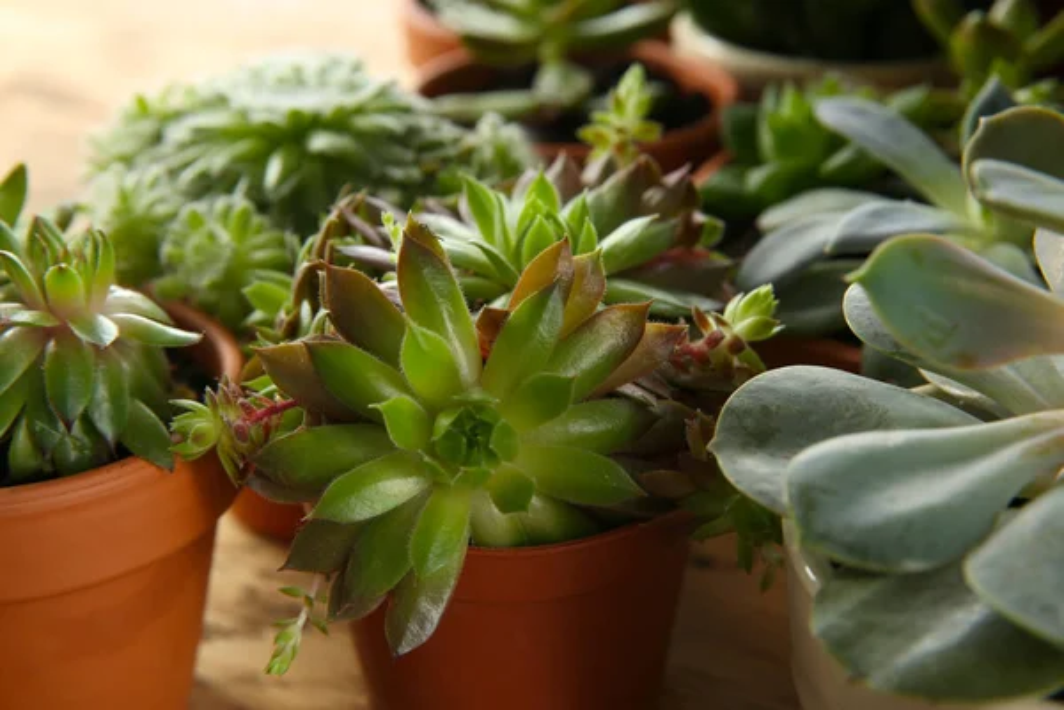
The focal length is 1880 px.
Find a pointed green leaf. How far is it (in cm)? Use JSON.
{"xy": [321, 455], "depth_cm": 38.3}
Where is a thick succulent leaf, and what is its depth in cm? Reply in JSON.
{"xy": [809, 421], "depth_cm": 36.3}
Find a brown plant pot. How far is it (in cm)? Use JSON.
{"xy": [648, 55], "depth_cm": 73.3}
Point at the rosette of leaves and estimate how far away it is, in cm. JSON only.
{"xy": [454, 425], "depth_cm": 37.4}
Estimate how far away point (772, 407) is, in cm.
36.3
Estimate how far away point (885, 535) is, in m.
0.331
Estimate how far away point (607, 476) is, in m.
0.385
